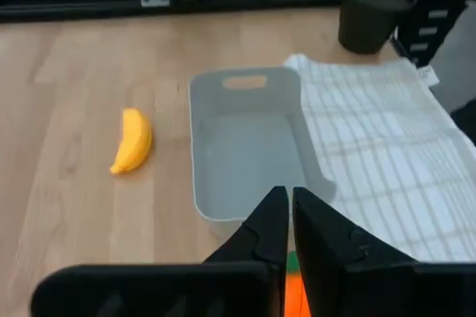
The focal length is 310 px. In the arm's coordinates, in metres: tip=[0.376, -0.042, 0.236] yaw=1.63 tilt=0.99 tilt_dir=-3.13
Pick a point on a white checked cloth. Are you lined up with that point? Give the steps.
White checked cloth: pixel (395, 156)
Going straight down, the gripper lands at: (259, 314)
Error right in the picture ~ 0.170 m
Error up in the picture ~ 0.176 m
Picture right, in the arm's axes = (cos(yaw), sin(yaw)) = (cos(1.63), sin(1.63)) = (-0.059, 0.998)
Picture up, in the arm's axes = (-sin(yaw), cos(yaw)) = (-0.998, -0.059)
Move = error right * picture right + error up * picture up = 0.170 * (-0.059, 0.998) + 0.176 * (-0.998, -0.059) = (-0.186, 0.159) m
Goal = tip + move = (0.376, -0.042) + (-0.186, 0.159) = (0.190, 0.117) m
Length of the move = sqrt((-0.186)**2 + 0.159**2) = 0.245 m
Lined up (within 0.02 m)? 0.245 >= 0.02, so no
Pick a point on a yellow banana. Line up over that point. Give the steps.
Yellow banana: pixel (133, 139)
Going straight down, the gripper lands at: (259, 314)
Error right in the picture ~ -0.157 m
Error up in the picture ~ 0.184 m
Picture right, in the arm's axes = (cos(yaw), sin(yaw)) = (cos(1.63), sin(1.63)) = (-0.059, 0.998)
Picture up, in the arm's axes = (-sin(yaw), cos(yaw)) = (-0.998, -0.059)
Move = error right * picture right + error up * picture up = -0.157 * (-0.059, 0.998) + 0.184 * (-0.998, -0.059) = (-0.174, -0.168) m
Goal = tip + move = (0.376, -0.042) + (-0.174, -0.168) = (0.202, -0.210) m
Length of the move = sqrt((-0.174)**2 + (-0.168)**2) = 0.242 m
Already lined up (within 0.02 m)? 0.242 >= 0.02, so no
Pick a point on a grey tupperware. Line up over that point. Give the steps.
Grey tupperware: pixel (242, 138)
Going straight down, the gripper lands at: (259, 314)
Error right in the picture ~ -0.026 m
Error up in the picture ~ 0.211 m
Picture right, in the arm's axes = (cos(yaw), sin(yaw)) = (cos(1.63), sin(1.63)) = (-0.059, 0.998)
Picture up, in the arm's axes = (-sin(yaw), cos(yaw)) = (-0.998, -0.059)
Move = error right * picture right + error up * picture up = -0.026 * (-0.059, 0.998) + 0.211 * (-0.998, -0.059) = (-0.209, -0.038) m
Goal = tip + move = (0.376, -0.042) + (-0.209, -0.038) = (0.167, -0.080) m
Length of the move = sqrt((-0.209)**2 + (-0.038)**2) = 0.212 m
Already lined up (within 0.02 m)? 0.212 >= 0.02, so no
